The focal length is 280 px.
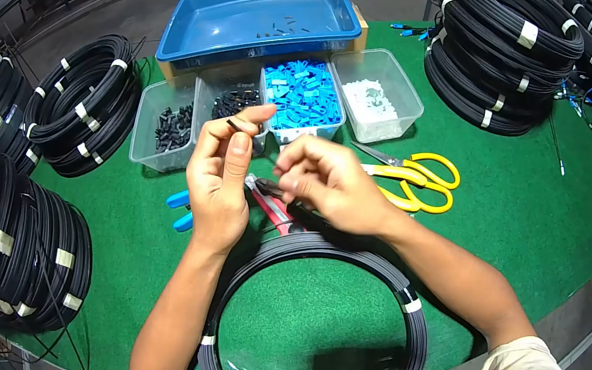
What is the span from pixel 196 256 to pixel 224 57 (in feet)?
1.17

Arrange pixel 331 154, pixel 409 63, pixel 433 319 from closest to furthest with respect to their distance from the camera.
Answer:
pixel 331 154
pixel 433 319
pixel 409 63

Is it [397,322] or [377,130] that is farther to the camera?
[377,130]

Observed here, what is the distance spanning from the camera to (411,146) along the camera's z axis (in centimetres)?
44.6

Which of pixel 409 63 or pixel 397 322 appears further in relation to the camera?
pixel 409 63

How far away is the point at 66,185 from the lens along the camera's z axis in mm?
462

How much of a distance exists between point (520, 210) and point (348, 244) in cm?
31.7

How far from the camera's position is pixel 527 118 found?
399 millimetres

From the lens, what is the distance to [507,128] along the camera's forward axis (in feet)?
1.39

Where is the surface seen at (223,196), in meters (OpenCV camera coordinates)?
(-0.061, 0.011, 0.232)

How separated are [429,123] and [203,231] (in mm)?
425

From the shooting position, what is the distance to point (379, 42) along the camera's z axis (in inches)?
22.23

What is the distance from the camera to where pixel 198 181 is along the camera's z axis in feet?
0.76

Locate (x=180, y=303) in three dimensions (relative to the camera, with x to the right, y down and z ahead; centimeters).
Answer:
(-11.7, 12.4, 25.4)

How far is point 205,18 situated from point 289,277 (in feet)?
1.78

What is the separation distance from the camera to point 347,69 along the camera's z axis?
52.6 centimetres

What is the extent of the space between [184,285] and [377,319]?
23.9 centimetres

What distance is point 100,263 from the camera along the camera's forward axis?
0.38 metres

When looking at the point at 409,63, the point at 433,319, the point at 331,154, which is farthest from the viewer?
the point at 409,63

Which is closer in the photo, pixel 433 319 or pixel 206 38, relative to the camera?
pixel 433 319

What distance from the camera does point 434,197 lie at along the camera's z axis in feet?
1.30

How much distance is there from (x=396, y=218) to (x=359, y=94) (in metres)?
0.32

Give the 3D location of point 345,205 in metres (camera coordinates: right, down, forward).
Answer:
(0.045, 0.019, 0.252)
